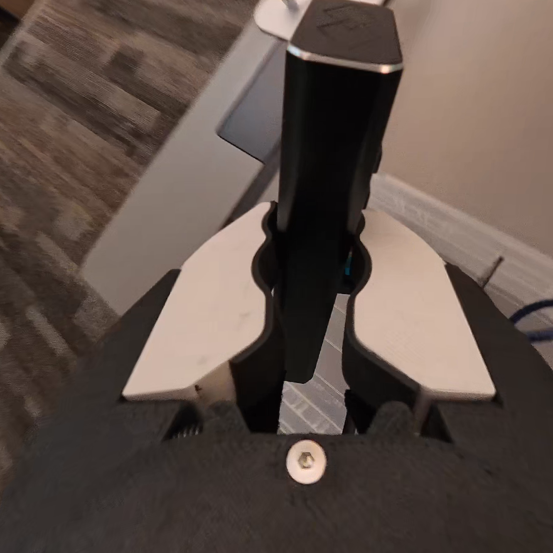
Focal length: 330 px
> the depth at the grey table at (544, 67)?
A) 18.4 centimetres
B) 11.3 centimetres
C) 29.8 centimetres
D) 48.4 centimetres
C
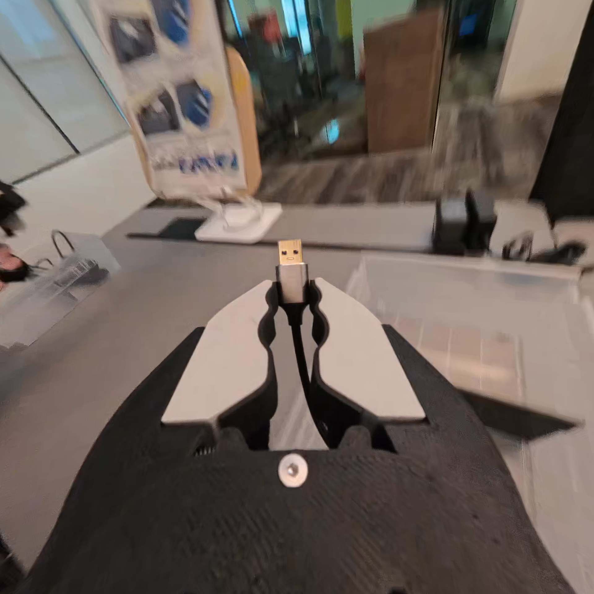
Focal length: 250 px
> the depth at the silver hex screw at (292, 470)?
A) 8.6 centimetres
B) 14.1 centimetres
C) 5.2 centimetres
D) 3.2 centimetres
C
